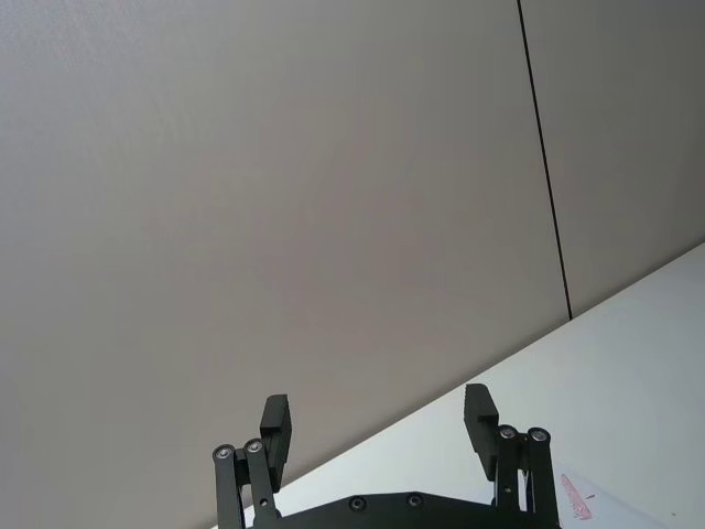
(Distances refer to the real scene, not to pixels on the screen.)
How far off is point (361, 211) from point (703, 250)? 21.3 inches
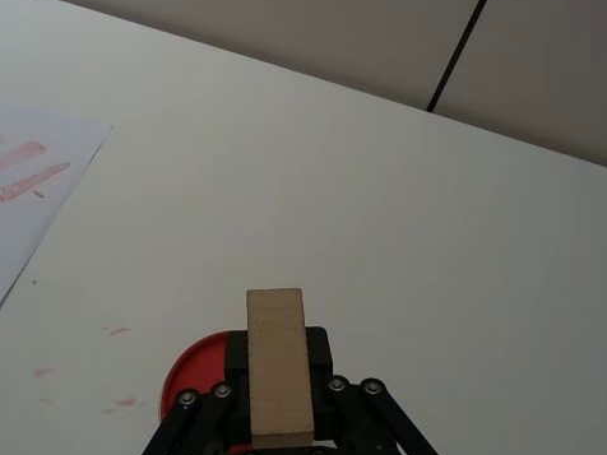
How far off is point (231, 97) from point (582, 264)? 9.9 inches
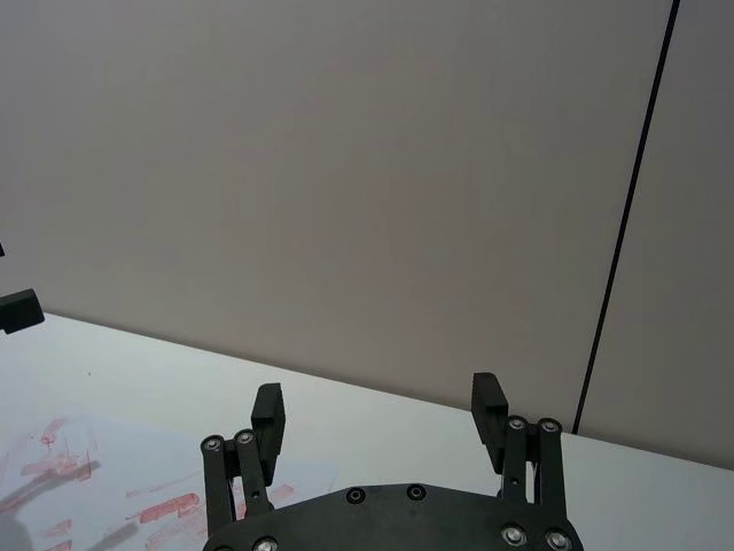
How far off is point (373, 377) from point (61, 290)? 17.6 inches
